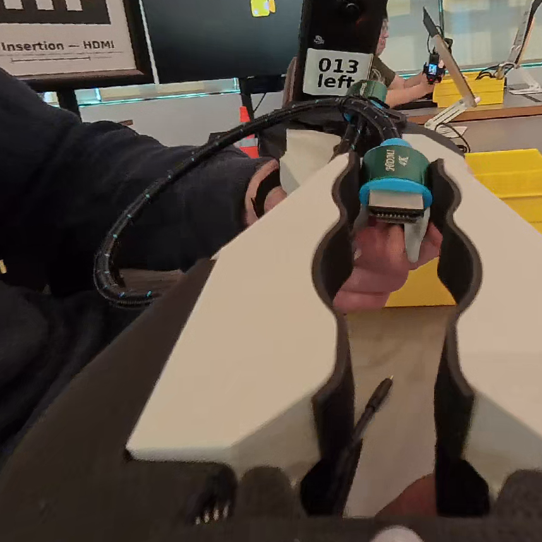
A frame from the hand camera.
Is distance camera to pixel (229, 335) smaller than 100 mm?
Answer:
yep
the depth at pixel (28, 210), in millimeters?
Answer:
435 mm or so.
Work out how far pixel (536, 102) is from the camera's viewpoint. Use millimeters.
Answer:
Estimated at 1764 mm.
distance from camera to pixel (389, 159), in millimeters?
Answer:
Close to 128 mm.
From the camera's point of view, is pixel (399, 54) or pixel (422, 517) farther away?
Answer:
My answer is pixel (399, 54).
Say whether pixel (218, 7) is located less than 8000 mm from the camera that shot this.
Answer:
yep
